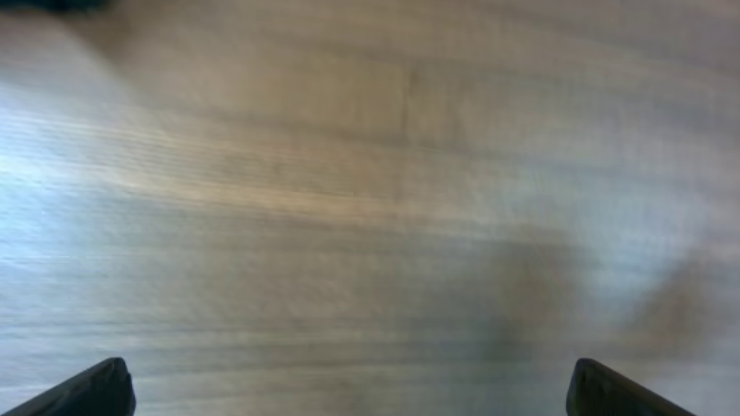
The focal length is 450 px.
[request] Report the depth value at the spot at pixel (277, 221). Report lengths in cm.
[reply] Approximately 25.3 centimetres
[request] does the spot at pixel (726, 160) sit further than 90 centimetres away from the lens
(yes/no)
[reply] No
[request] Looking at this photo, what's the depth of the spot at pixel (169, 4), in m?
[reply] Approximately 0.245 metres
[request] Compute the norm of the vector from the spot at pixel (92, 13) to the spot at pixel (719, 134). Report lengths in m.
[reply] Approximately 0.454 metres
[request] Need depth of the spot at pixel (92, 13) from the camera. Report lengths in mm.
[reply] Approximately 232 millimetres
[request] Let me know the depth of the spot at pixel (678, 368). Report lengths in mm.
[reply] Approximately 339 millimetres
